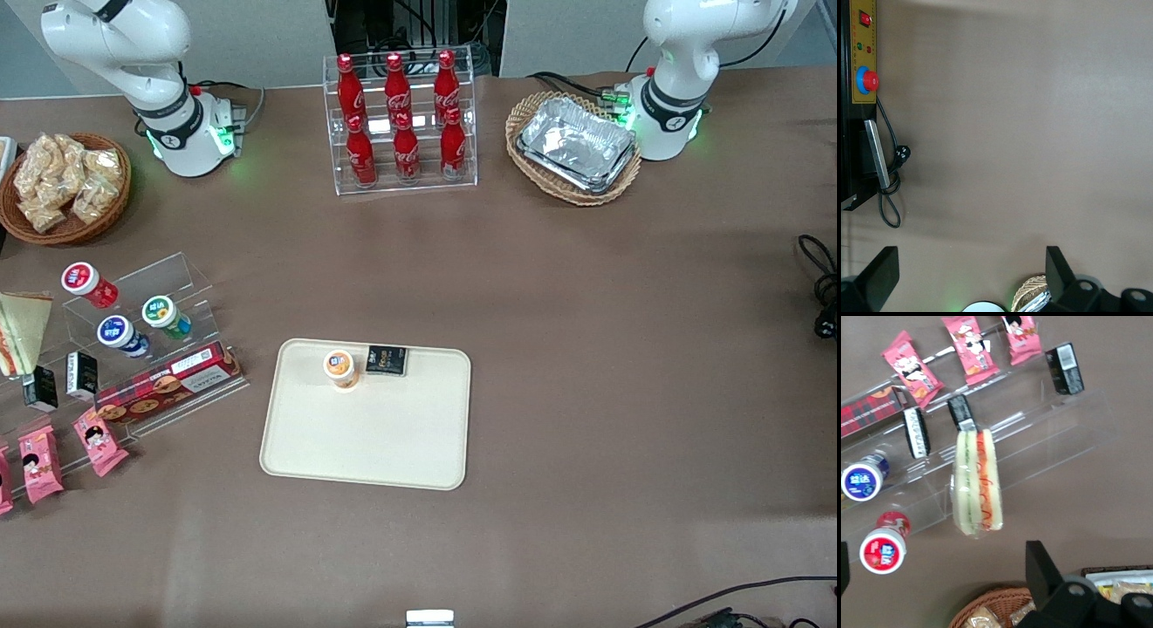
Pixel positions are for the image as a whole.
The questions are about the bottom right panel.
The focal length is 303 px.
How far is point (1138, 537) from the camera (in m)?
0.626
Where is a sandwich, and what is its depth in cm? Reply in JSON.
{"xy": [977, 482], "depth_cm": 37.9}
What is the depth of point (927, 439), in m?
0.451
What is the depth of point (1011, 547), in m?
0.622
